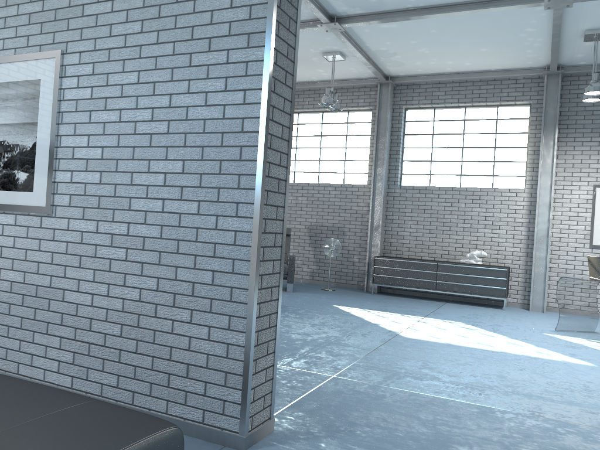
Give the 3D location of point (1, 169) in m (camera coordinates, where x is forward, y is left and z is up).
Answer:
(3.38, 1.94, 0.36)

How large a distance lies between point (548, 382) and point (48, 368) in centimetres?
372

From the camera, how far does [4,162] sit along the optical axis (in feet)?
11.1

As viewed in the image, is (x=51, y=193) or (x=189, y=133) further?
(x=51, y=193)

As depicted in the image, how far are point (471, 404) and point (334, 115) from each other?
7788 mm

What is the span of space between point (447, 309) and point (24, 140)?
646 cm

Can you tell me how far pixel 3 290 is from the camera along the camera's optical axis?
3364 mm

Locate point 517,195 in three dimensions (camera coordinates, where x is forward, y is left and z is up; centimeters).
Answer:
(884, -370, 50)

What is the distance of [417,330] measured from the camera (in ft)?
20.0

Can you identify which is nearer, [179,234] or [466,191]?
[179,234]

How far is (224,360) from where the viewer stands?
2645mm

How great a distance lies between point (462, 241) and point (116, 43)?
293 inches

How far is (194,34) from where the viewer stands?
9.14 ft

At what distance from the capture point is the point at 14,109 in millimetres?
3350

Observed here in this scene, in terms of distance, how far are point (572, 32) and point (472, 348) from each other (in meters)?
4.67

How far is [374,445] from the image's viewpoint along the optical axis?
275 cm

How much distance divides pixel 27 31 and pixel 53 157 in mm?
884

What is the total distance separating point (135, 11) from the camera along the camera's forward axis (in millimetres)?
2966

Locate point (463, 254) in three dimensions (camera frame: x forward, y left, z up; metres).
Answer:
(9.18, -2.89, -0.52)

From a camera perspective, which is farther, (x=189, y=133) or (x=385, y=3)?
(x=385, y=3)

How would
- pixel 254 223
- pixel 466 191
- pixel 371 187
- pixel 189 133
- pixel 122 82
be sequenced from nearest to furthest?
1. pixel 254 223
2. pixel 189 133
3. pixel 122 82
4. pixel 466 191
5. pixel 371 187

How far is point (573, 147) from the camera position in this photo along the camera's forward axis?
27.9ft

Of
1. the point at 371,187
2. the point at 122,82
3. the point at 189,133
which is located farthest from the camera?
the point at 371,187
